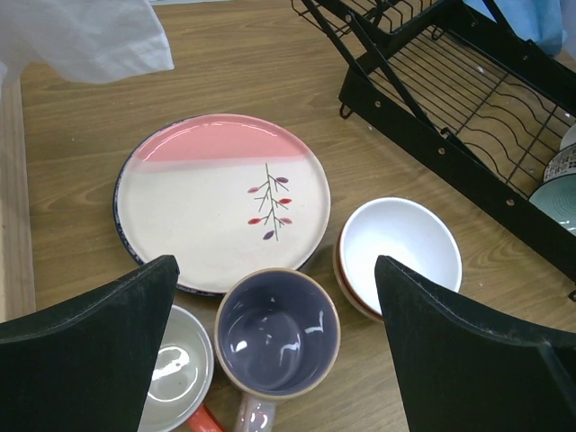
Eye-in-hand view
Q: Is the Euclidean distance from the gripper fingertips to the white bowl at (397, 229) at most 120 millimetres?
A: No.
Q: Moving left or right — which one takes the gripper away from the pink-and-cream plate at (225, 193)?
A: Right.
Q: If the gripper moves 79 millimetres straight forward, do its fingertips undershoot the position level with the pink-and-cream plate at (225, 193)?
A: Yes.
